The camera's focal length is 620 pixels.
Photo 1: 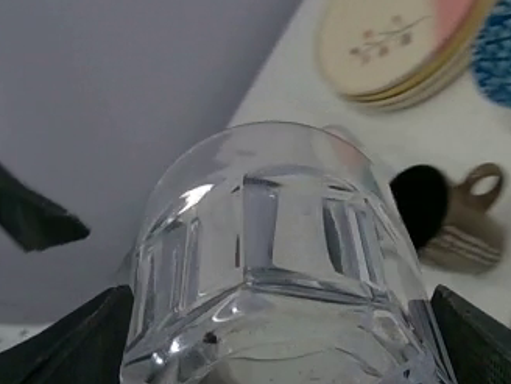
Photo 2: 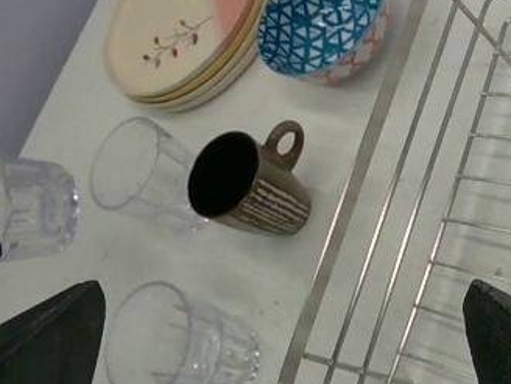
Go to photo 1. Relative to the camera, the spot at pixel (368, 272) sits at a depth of four inches.
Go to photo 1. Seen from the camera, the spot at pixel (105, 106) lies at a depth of thirty-three inches.
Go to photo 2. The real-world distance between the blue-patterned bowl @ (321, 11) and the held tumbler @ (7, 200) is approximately twelve inches.
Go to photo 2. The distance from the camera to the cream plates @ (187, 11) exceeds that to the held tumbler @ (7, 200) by eight inches.
